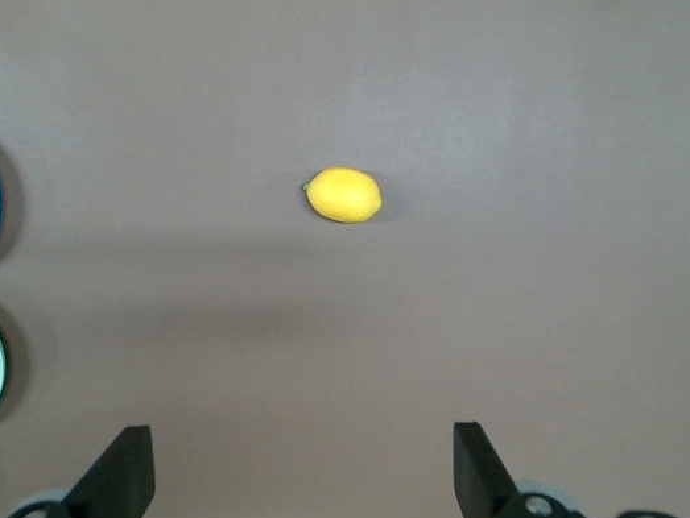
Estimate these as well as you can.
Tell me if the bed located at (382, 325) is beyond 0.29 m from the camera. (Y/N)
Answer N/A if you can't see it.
N/A
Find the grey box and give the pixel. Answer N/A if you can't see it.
N/A
What distance is there between the lemon located at (343, 195) and the surface at (139, 74)? Answer in m. Answer N/A if you can't see it.
0.288
